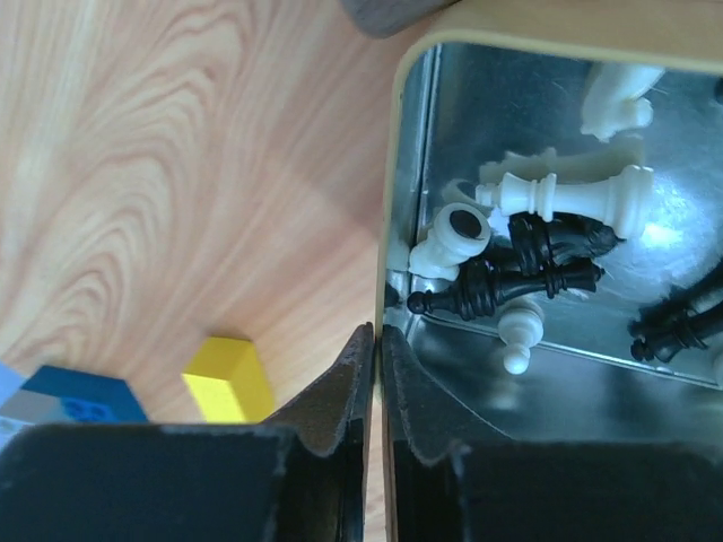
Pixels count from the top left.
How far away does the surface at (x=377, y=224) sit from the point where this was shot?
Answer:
About 6.8 inches.
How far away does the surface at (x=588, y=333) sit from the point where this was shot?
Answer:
About 6.4 inches.
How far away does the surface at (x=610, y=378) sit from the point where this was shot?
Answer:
About 6.4 inches.
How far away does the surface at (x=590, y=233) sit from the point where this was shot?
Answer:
About 5.1 inches.
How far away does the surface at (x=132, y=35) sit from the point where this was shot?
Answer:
About 6.1 inches.
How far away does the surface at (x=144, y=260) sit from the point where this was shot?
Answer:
About 8.7 inches.
